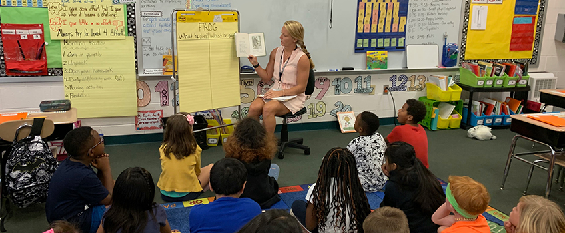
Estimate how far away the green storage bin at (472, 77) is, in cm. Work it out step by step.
Edges: (459, 74), (484, 82)
True span ~ 32.9 cm
Span in the image = sqrt((484 - 459)**2 + (82 - 74)**2) = 26 px
Focal length ~ 450 px
Depth = focal length * true span / span in the image = 450 * 32.9 / 26 = 569.4 cm
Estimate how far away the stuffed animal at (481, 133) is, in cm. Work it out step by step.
Edges: (467, 136), (495, 136)
True span ~ 33.2 cm
Span in the image = 495 - 467 = 28 px
Depth = focal length * true span / span in the image = 450 * 33.2 / 28 = 533.6 cm
